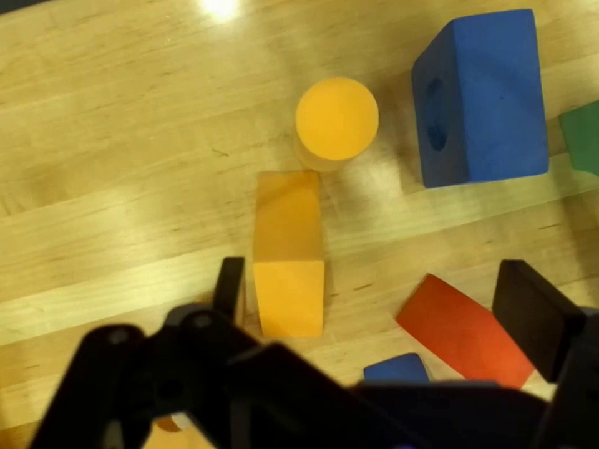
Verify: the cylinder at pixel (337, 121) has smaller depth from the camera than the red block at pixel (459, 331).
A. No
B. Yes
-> B
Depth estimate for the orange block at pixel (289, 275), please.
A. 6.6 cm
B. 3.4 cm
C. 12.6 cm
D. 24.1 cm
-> D
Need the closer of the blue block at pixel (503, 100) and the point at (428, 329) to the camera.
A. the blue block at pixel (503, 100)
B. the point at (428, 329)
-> A
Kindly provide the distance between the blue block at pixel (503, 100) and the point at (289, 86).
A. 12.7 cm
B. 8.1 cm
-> A
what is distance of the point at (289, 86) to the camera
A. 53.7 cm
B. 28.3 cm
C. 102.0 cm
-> B
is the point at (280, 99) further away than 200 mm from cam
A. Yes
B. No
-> A
